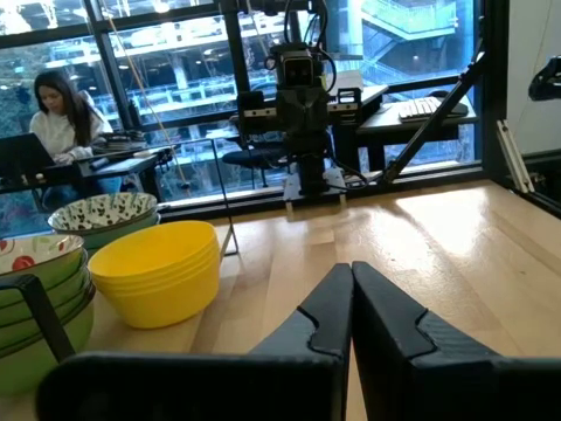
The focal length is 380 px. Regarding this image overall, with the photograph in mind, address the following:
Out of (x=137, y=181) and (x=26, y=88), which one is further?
(x=26, y=88)

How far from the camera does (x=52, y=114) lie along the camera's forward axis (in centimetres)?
237.1

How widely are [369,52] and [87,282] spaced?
10.265ft

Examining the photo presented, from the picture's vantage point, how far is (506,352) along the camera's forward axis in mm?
318

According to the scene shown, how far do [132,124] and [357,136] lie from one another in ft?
8.300

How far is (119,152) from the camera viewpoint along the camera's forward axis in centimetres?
225.3

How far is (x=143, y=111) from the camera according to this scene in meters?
3.170

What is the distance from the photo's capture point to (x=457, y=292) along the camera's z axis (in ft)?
1.361

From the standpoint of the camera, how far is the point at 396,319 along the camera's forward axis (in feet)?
0.222

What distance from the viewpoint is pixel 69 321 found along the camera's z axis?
0.314 metres

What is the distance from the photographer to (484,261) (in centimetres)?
47.0

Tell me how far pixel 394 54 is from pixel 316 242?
9.484ft

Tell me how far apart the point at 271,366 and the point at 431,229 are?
0.601 meters

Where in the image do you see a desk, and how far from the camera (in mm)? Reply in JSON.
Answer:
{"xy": [146, 163], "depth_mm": 2098}

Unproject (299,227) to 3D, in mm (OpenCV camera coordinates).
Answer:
(37, 31, 690)

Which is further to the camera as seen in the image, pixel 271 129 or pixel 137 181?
pixel 137 181

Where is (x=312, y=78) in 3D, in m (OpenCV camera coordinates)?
(0.051, -0.205, 0.589)
